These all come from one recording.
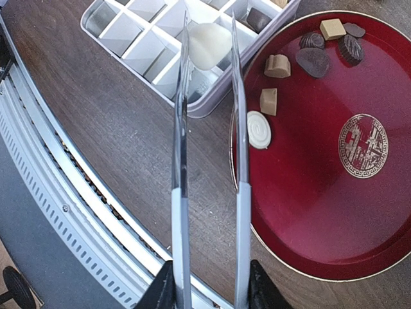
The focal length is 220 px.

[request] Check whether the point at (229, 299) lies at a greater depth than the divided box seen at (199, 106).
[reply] yes
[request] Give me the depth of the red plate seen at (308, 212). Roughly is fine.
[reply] 209 millimeters
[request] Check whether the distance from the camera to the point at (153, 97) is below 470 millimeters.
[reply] yes
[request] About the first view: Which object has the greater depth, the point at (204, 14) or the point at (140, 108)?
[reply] the point at (140, 108)
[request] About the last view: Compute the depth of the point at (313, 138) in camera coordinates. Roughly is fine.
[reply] 205 millimeters
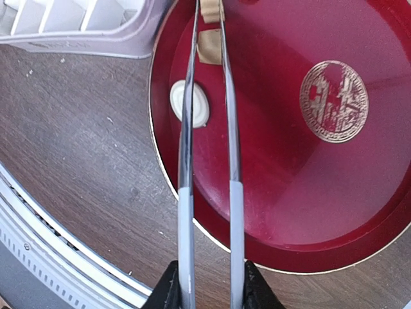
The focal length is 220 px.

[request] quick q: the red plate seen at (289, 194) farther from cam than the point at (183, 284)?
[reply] yes
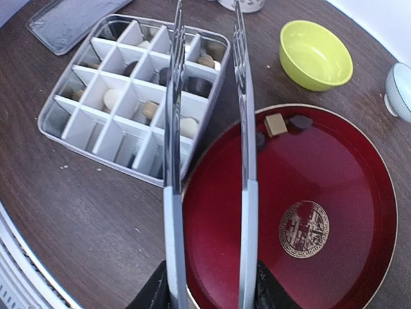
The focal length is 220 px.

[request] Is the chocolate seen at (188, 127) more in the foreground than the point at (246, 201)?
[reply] no
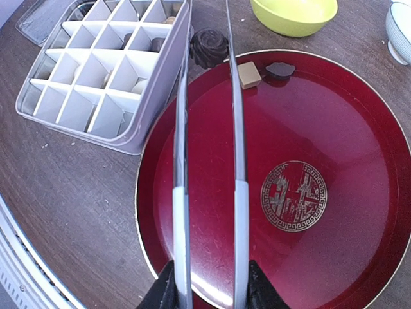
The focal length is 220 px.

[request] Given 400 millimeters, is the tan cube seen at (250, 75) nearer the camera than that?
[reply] yes
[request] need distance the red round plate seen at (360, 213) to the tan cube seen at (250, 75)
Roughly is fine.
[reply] 187 millimeters
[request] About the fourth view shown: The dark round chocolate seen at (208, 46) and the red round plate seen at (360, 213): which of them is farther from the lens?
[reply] the red round plate
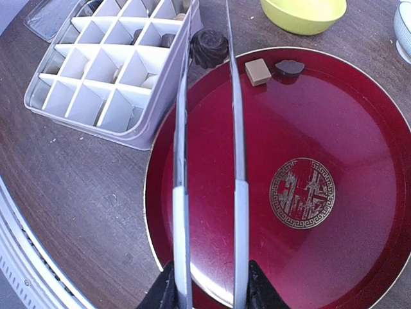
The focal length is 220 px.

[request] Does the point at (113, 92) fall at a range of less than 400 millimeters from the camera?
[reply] yes
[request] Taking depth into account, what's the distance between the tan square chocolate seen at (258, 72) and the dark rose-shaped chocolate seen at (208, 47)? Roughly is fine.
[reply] 122 millimeters
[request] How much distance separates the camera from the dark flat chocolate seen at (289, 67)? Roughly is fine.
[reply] 210 millimeters
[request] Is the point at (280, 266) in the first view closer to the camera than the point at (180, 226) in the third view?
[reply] no
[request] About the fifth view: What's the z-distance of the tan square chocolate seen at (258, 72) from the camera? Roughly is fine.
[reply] 207 millimeters
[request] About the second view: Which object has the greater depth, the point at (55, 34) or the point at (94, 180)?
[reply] the point at (94, 180)
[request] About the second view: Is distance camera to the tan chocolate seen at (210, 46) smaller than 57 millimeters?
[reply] no
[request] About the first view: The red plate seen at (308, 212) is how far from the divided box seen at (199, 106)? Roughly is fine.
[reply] 155 millimeters
